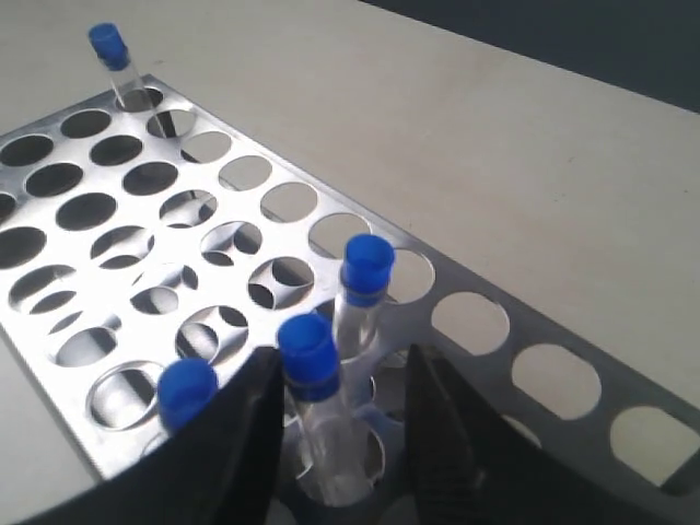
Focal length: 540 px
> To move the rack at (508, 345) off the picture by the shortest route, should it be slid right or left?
Right.
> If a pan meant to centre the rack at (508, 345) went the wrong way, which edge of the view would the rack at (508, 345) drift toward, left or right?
Right.
